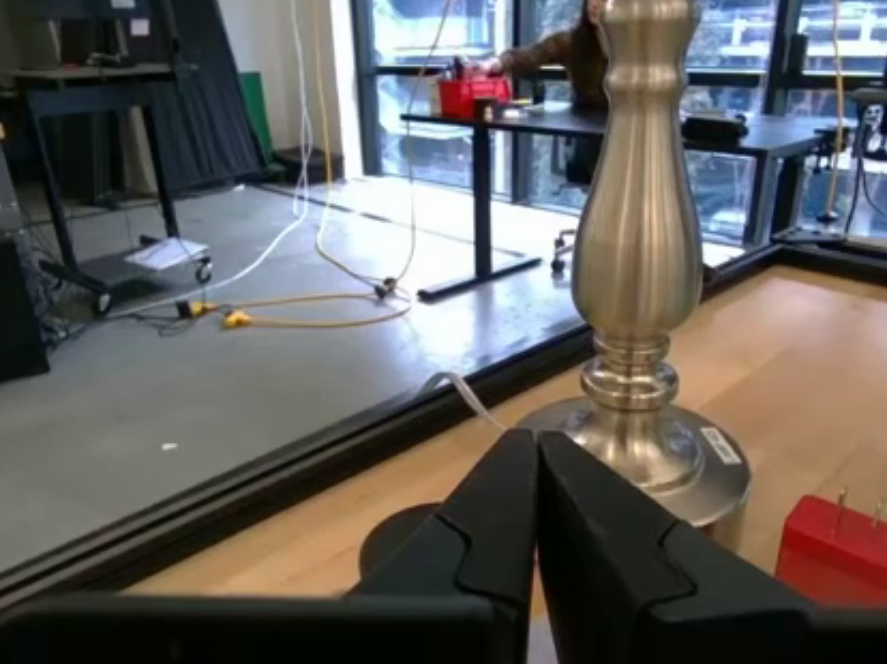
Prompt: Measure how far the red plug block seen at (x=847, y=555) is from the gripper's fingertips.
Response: The red plug block seen at (x=847, y=555) is located 214 mm from the end effector's fingertips.

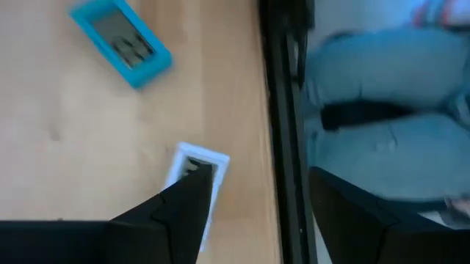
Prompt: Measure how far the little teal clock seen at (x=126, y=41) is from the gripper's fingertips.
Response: The little teal clock seen at (x=126, y=41) is located 131 mm from the end effector's fingertips.

